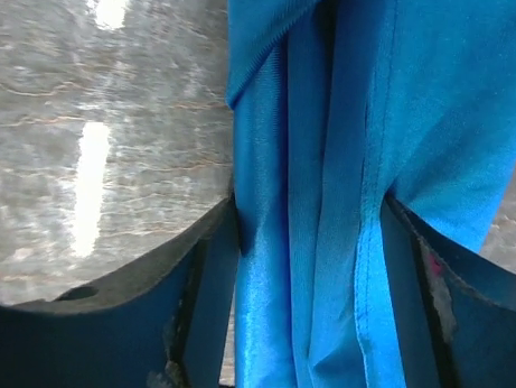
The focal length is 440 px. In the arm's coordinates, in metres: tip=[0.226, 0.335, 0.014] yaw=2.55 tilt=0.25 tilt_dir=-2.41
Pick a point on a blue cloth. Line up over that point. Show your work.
Blue cloth: pixel (411, 11)
Where the gripper would land: (310, 208)
Error right in the image ≈ 0.027 m
Error up in the image ≈ 0.066 m
Image right, in the arm's axes = (cos(yaw), sin(yaw)) = (cos(2.55), sin(2.55)) = (-0.830, 0.558)
Image up, in the arm's axes = (-sin(yaw), cos(yaw)) = (-0.558, -0.830)
Move = error right * image right + error up * image up = 0.027 * (-0.830, 0.558) + 0.066 * (-0.558, -0.830) = (-0.059, -0.040) m
New position = tip + move = (0.226, 0.335) + (-0.059, -0.040) = (0.167, 0.295) m
Distance to move = sqrt((-0.059)^2 + (-0.040)^2) = 0.071 m
Lined up already (within 0.02 m)? 0.071 >= 0.02, so no
